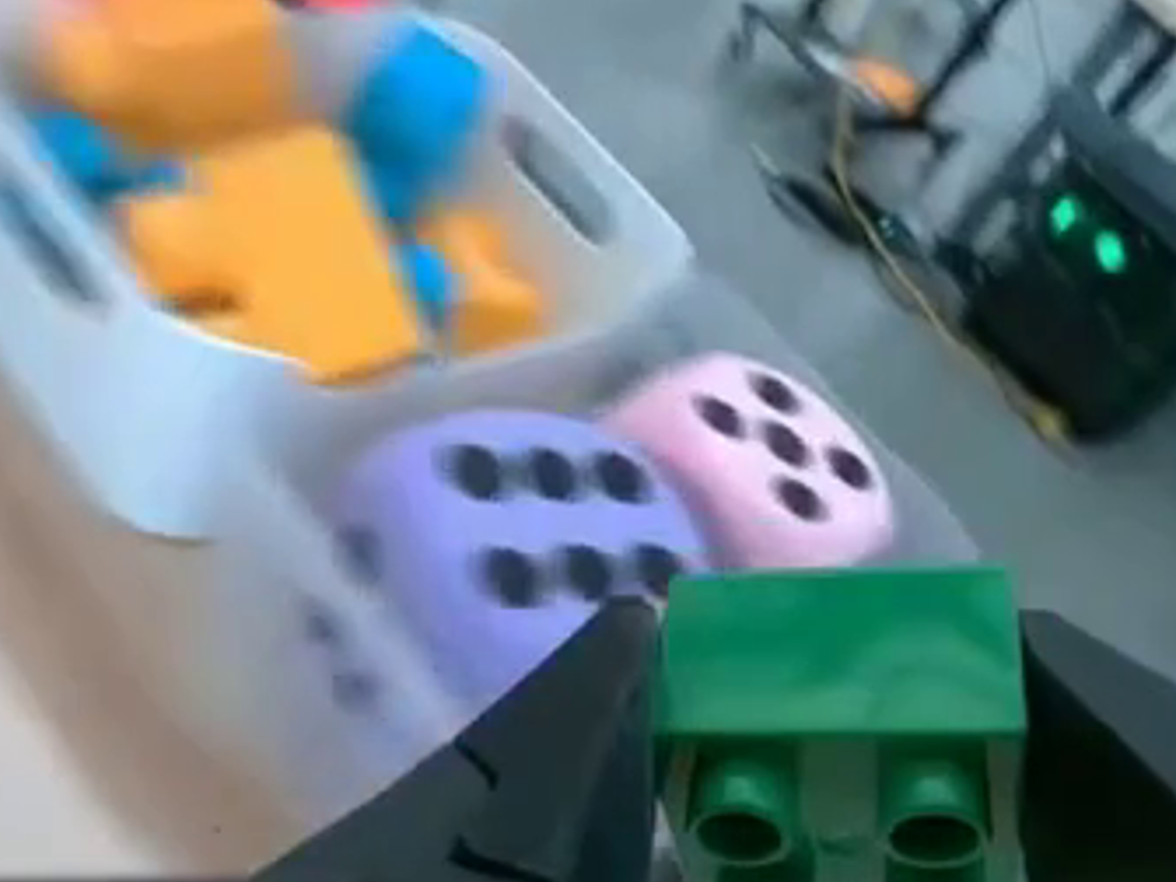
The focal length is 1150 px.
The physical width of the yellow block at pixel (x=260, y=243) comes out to 5.1cm.
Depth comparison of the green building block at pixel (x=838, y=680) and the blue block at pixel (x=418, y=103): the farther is the blue block.
